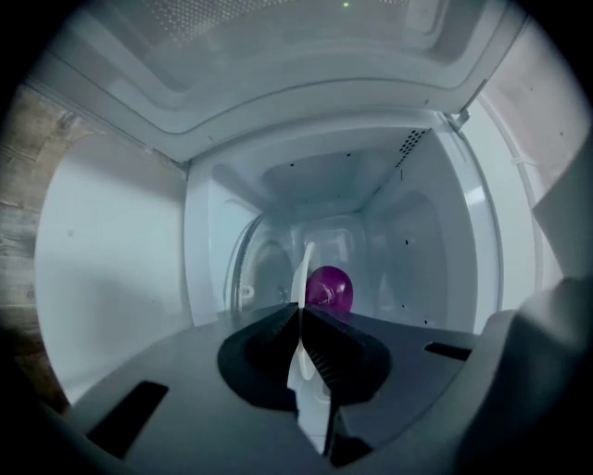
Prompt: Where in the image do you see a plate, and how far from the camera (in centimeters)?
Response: (x=300, y=286), 10.7 centimeters

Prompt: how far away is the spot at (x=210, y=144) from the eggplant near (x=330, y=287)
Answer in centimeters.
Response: around 14.7 centimeters

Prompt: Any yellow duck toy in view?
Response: no

